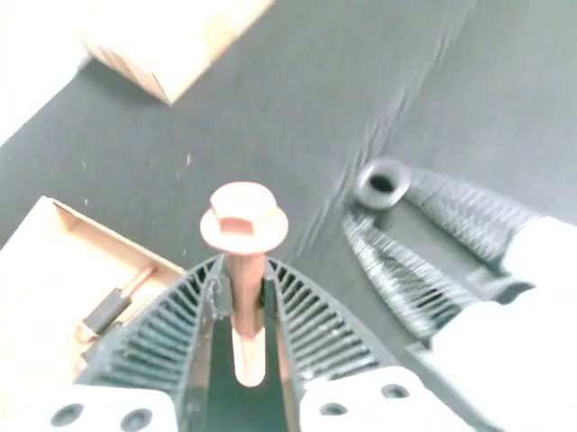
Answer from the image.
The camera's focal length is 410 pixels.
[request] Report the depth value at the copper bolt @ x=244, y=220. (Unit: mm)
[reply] 103 millimeters.
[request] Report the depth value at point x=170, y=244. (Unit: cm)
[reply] 36.2 centimeters.
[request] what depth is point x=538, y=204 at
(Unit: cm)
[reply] 34.3 centimeters.
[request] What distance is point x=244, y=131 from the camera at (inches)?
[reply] 15.9 inches.
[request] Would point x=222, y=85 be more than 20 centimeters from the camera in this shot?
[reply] Yes.
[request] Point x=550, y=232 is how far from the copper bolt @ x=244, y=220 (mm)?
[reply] 318 millimeters.
